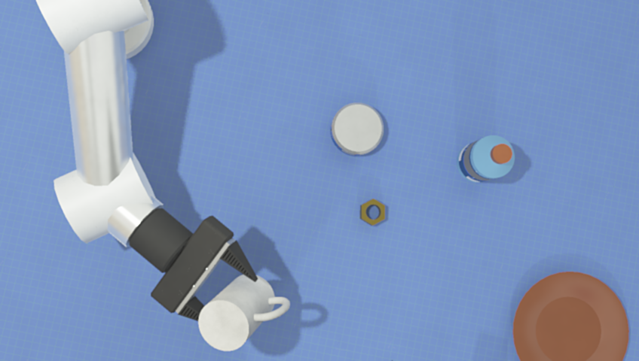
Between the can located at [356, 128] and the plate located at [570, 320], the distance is 48 cm.
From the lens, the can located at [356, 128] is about 121 cm away.
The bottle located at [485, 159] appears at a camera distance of 114 cm.
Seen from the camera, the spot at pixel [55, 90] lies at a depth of 121 cm.
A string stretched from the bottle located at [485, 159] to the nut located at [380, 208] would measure 19 cm.
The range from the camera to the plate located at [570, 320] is 125 cm.
